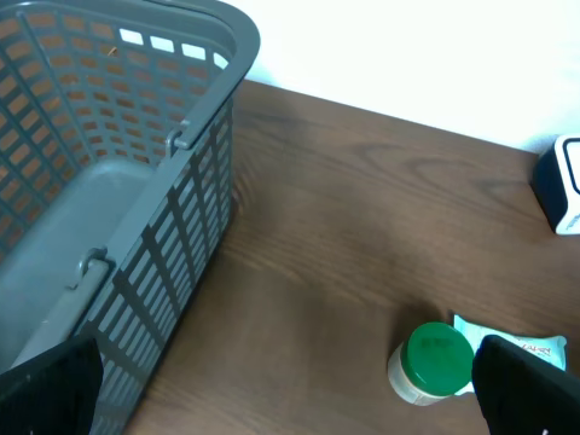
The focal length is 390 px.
Input: camera to the point at (308, 284) distance pls
Answer in cm. Roughly is fine.
Output: 50 centimetres
Input: camera to the point at (452, 221) distance pls
Answer in cm. Roughly is fine.
Output: 56 centimetres
Input: camera to the point at (457, 195) distance pls
Answer in cm. Roughly is fine.
Output: 59 centimetres
Input: camera to the point at (206, 230) distance pls
Answer in cm. Roughly is fine.
Output: 41 centimetres
